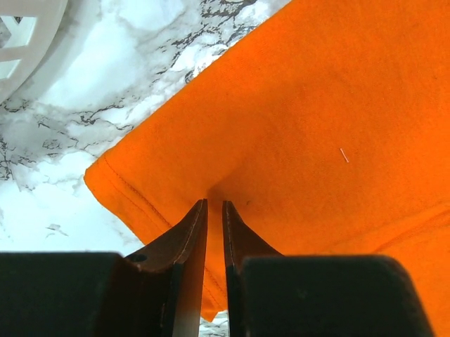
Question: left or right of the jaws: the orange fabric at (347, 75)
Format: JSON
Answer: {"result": "right"}

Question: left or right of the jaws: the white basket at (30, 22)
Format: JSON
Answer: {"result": "left"}

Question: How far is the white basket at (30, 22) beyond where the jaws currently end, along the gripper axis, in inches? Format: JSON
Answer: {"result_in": 1.2}

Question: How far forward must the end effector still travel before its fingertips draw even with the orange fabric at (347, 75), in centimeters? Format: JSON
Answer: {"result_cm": 2.3}

